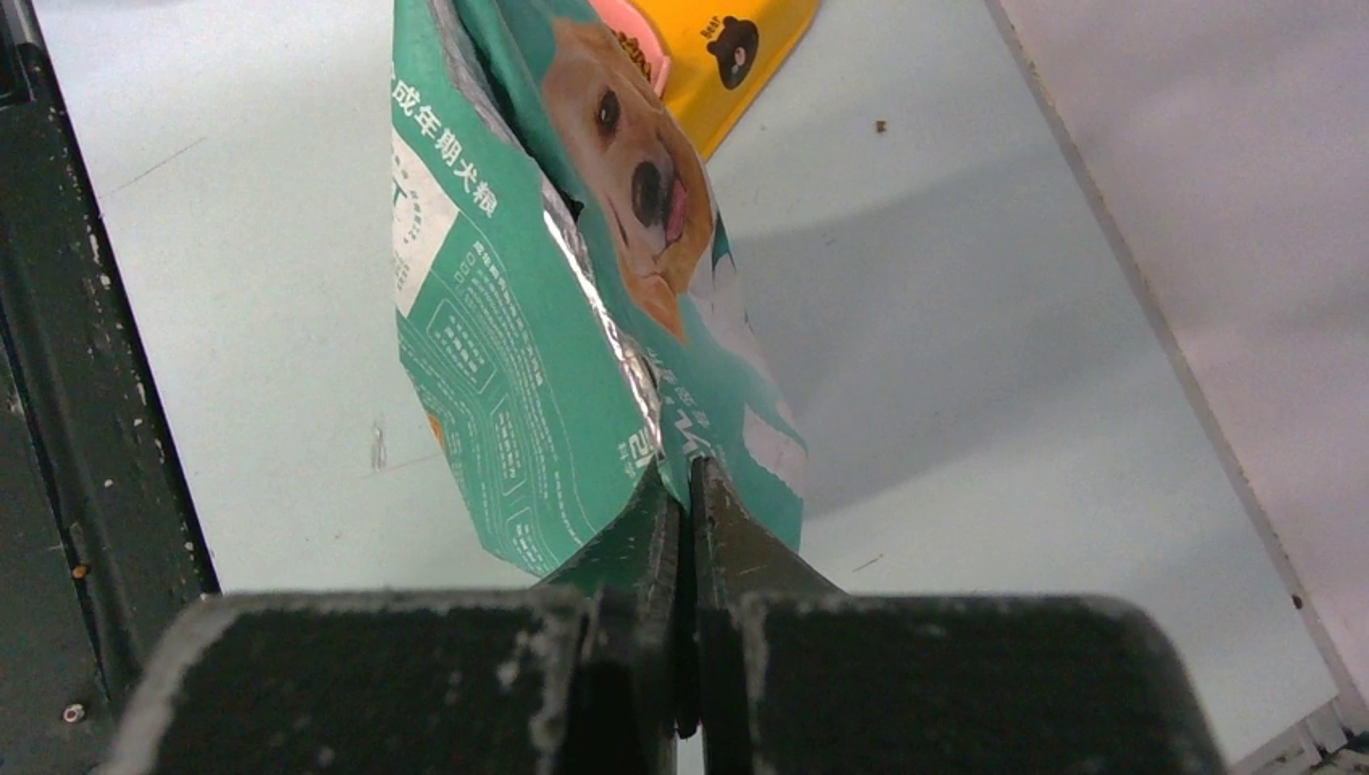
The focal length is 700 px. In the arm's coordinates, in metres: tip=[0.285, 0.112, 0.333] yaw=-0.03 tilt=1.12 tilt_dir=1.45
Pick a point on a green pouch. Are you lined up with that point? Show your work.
Green pouch: at (581, 354)
Spot straight below the gripper: (600, 524)
Error right in the picture ≈ -0.023 m
Error up in the picture ≈ 0.033 m
Picture right, in the arm's axes = (cos(yaw), sin(yaw)) = (cos(-0.03), sin(-0.03)) = (1.000, -0.030)
Picture up, in the arm's axes = (-sin(yaw), cos(yaw)) = (0.030, 1.000)
Move = error right * picture right + error up * picture up = -0.023 * (1.000, -0.030) + 0.033 * (0.030, 1.000) = (-0.022, 0.034) m
New position = tip + move = (0.285, 0.112) + (-0.022, 0.034) = (0.263, 0.146) m
Length of the move = sqrt((-0.022)^2 + 0.034^2) = 0.040 m
Lined up (within 0.02 m)? 0.040 >= 0.02, so no
